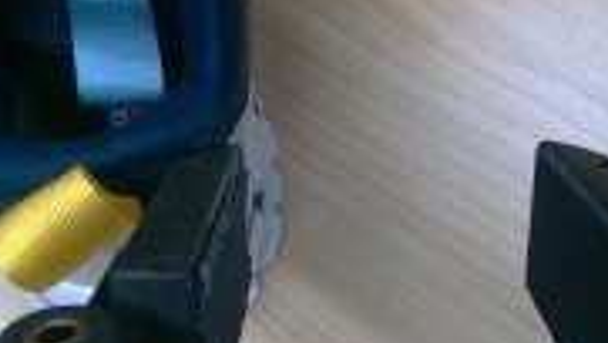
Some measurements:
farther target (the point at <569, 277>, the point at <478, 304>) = the point at <478, 304>
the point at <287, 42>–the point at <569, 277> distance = 17 centimetres
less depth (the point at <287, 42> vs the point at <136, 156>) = the point at <136, 156>
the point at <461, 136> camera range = 24 centimetres
